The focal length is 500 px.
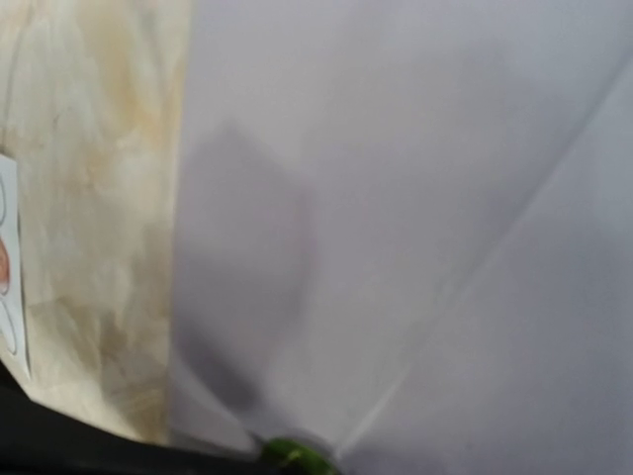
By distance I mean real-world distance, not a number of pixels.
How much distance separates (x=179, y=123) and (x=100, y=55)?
0.047m

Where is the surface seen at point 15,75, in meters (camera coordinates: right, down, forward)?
(-0.123, -0.067, 0.186)

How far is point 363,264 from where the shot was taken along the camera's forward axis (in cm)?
7.9

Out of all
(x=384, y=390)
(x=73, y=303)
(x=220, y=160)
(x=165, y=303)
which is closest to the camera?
(x=384, y=390)

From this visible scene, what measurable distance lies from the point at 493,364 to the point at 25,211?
0.198 m

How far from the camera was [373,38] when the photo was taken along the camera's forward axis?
7.1cm

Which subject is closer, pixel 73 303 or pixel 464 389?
pixel 464 389

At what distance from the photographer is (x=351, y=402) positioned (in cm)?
8.5

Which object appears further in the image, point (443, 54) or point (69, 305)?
point (69, 305)

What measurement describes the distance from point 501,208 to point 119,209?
108mm

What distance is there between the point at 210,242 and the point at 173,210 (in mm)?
17

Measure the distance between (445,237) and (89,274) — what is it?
129 millimetres

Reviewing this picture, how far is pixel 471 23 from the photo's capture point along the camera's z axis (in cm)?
6.1

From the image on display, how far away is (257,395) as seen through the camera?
0.103m

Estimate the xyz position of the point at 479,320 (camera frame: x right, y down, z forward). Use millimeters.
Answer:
(23, 11, 66)

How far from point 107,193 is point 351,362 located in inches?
3.68

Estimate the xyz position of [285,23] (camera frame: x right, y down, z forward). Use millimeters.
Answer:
(-5, -37, 83)

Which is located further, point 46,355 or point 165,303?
point 46,355

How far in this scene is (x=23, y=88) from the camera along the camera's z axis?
18.1 cm

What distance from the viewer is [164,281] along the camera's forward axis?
0.126m

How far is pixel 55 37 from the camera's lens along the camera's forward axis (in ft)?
0.503

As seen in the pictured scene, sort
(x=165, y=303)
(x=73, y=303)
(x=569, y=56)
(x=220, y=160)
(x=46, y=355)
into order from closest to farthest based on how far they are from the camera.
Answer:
(x=569, y=56), (x=220, y=160), (x=165, y=303), (x=73, y=303), (x=46, y=355)

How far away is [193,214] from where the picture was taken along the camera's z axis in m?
0.110
